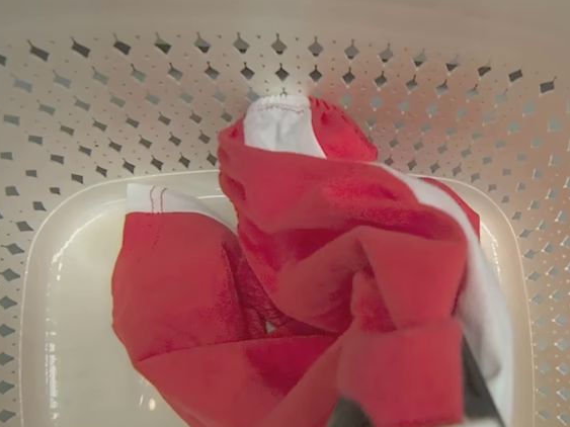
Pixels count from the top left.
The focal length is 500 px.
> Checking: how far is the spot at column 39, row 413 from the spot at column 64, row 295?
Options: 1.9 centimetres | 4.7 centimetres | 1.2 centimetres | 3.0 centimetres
4.7 centimetres
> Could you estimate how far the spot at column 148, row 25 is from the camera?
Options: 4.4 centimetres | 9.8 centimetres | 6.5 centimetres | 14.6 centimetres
14.6 centimetres
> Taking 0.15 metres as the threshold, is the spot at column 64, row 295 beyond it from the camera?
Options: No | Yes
Yes
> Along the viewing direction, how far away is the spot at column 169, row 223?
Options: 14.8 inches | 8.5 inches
8.5 inches
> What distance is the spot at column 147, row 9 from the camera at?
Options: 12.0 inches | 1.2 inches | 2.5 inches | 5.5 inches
5.5 inches
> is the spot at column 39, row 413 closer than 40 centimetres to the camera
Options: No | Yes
Yes
